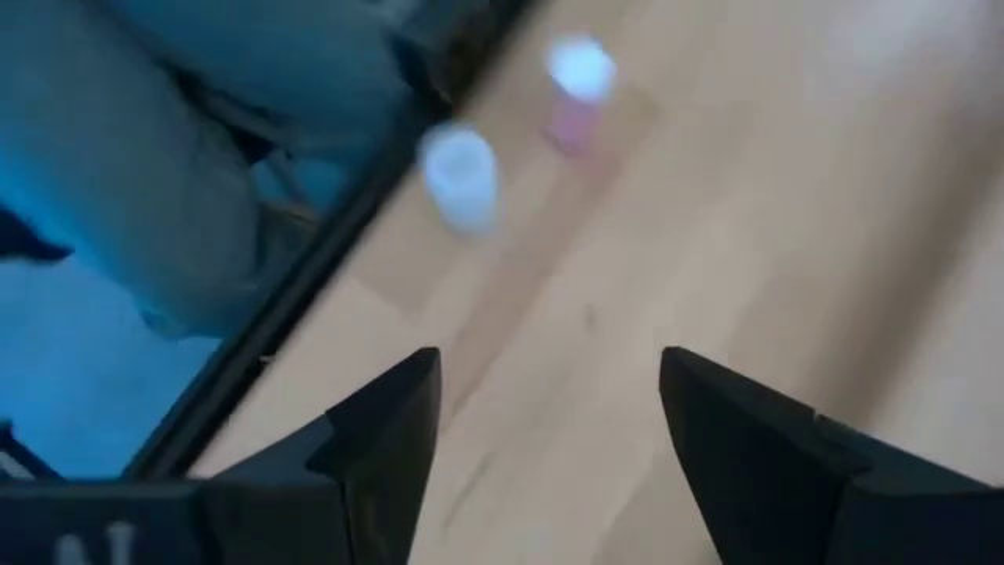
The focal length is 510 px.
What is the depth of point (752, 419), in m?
0.071
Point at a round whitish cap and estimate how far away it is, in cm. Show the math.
Location: (581, 63)
Edges: (563, 89), (603, 49)
Apparent size = √((603 - 563)² + (89 - 49)²) = 57 px
Physical size ≈ 2.6 cm
Distance from the camera = focal length · physical size / apparent size = 510 · 2.6 / 57 = 23.3 cm
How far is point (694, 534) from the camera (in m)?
0.246
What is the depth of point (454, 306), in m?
0.270
